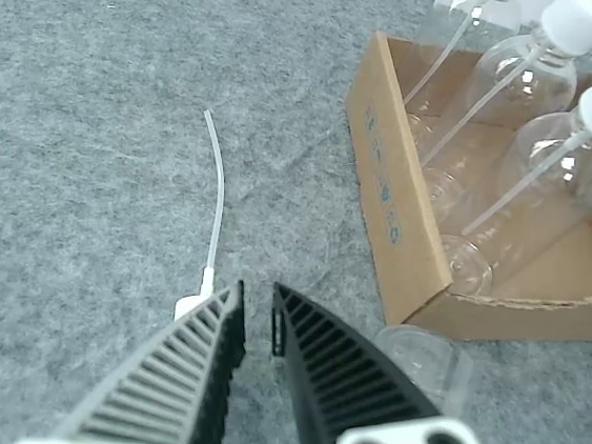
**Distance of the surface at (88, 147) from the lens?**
I'd estimate 9 in.

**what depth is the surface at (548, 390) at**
9 in or so.

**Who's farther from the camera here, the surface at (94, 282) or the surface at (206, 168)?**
It's the surface at (206, 168).

